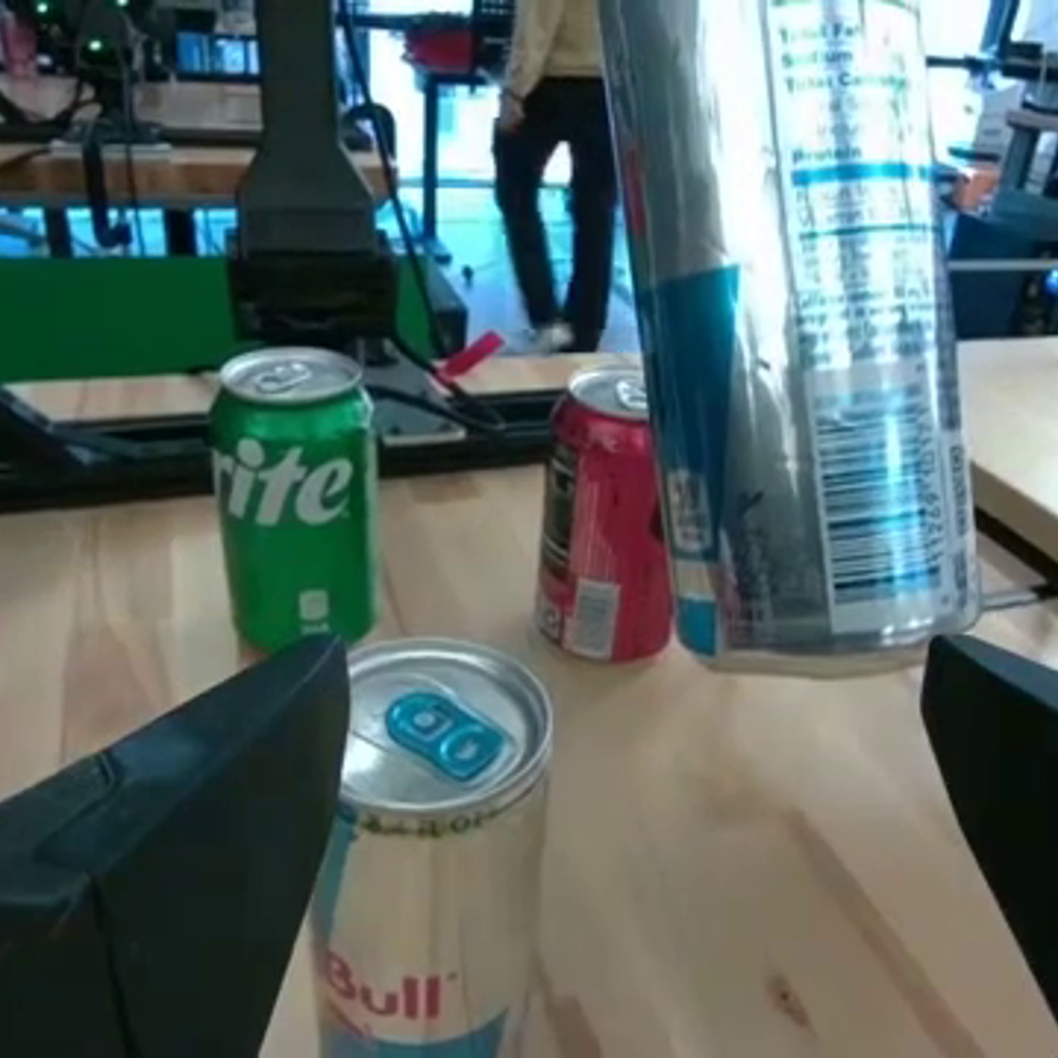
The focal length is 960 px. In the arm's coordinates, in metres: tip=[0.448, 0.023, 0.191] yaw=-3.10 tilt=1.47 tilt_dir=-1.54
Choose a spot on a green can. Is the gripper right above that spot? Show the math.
Green can: at (292, 412)
Where the gripper would land: below the picture
Offset right in the picture ≈ -0.114 m
Offset up in the picture ≈ 0.249 m
Picture right, in the arm's axes = (cos(yaw), sin(yaw)) = (cos(-3.10), sin(-3.10)) = (-0.999, -0.042)
Picture up, in the arm's axes = (-sin(yaw), cos(yaw)) = (0.042, -0.999)
Move = offset right × picture right + offset up × picture up = -0.114 × (-0.999, -0.042) + 0.249 × (0.042, -0.999) = (0.124, -0.244) m
Target = tip + move = (0.448, 0.023) + (0.124, -0.244) = (0.572, -0.221) m
Distance to move = √(0.124² + (-0.244)²) = 0.274 m
Lined up (within 0.02 m)? 0.274 ≥ 0.02, so no
